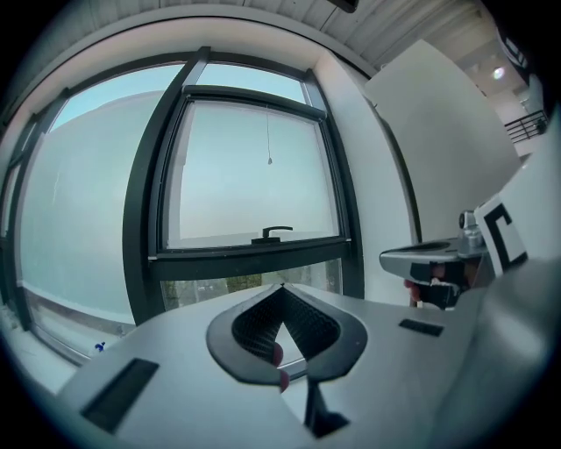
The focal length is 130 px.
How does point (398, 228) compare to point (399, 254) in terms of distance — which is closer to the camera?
point (399, 254)

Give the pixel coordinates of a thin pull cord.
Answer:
(270, 160)

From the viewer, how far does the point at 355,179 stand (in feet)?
2.048

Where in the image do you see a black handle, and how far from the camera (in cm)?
(265, 231), 52.3 cm

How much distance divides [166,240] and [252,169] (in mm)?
462

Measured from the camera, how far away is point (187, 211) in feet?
1.490

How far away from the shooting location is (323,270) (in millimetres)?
669

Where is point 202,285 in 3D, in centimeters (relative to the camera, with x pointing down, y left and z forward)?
(25.3, 31.1, 45.5)

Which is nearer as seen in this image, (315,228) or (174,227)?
(174,227)

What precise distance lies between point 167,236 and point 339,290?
88.0 centimetres

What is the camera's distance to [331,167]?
671 millimetres

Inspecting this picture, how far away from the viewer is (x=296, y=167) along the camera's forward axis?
0.664 metres

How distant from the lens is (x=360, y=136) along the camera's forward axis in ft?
1.805

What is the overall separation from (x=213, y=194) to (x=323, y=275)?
67.0 cm

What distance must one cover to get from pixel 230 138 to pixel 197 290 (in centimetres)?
69.3

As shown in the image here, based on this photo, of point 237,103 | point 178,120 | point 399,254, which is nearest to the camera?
point 399,254

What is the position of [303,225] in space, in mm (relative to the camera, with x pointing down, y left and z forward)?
(18, -113, 624)

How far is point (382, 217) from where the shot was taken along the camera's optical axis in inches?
19.46

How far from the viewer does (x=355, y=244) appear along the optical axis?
23.51 inches
